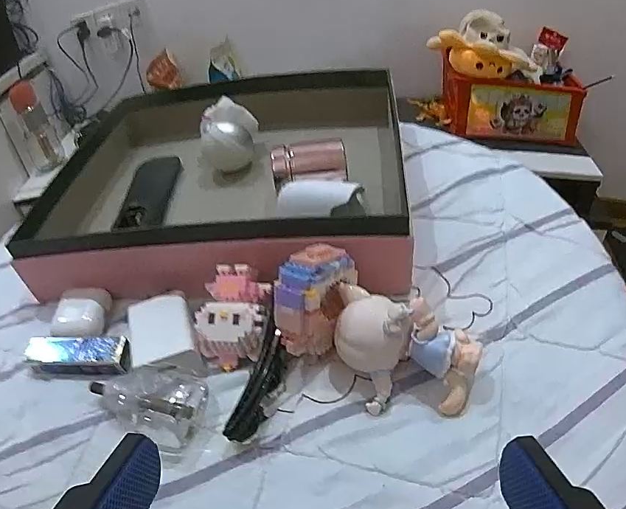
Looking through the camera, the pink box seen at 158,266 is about twenty-eight centimetres away.
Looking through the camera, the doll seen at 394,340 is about twenty-two centimetres away.
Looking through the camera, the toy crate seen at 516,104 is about ninety-four centimetres away.
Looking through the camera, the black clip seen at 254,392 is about twenty-two centimetres away.
